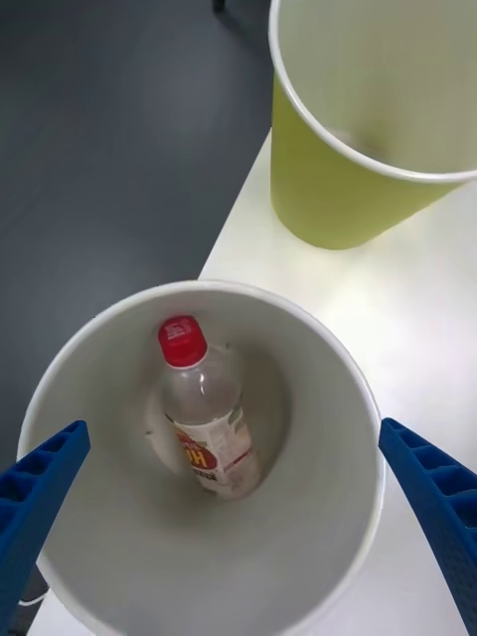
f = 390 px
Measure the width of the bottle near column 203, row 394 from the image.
5.9 cm
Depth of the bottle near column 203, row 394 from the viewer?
29.3 cm
